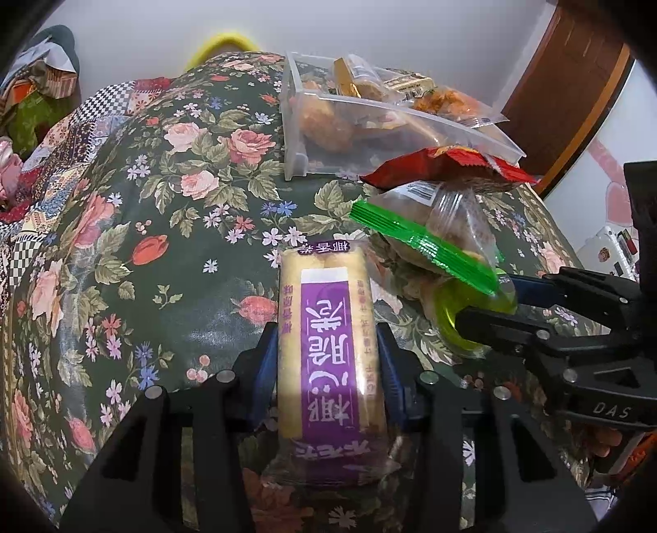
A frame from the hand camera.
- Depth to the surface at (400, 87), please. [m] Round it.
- 0.23 m
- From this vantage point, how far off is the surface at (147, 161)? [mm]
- 164 mm
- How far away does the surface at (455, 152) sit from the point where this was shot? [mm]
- 108 mm
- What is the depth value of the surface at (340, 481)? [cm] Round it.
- 7 cm
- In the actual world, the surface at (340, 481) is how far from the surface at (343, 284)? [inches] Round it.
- 3 in
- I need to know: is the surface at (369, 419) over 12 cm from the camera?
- no
